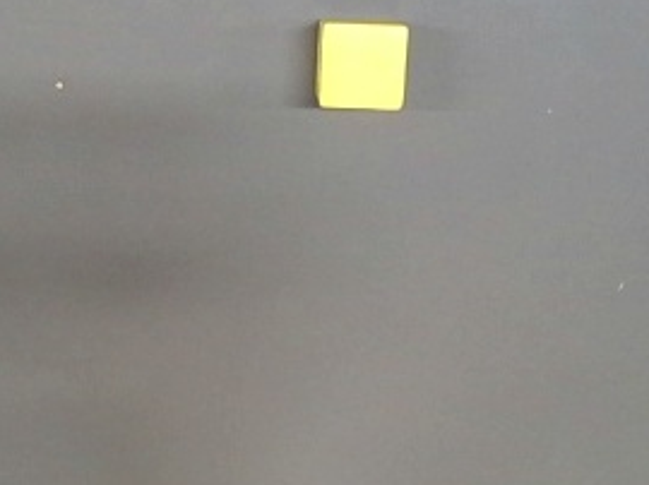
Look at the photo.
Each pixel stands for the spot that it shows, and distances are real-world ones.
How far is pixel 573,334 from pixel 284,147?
23.2 centimeters
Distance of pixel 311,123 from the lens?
59.8 centimeters
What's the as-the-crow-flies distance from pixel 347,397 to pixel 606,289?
18.8 centimeters
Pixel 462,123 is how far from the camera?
60.3 centimeters
